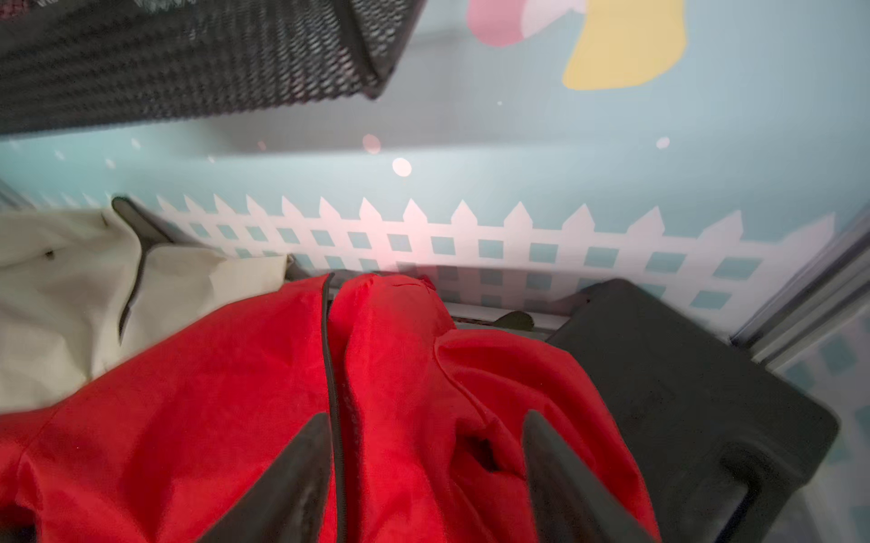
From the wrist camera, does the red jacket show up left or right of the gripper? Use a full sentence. For alignment with the red jacket, the direction of travel is left.
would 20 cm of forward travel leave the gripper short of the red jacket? no
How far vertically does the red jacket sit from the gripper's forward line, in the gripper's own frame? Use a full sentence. Seen from the wrist camera, the red jacket sits off the gripper axis vertically, at 14.3 cm down.
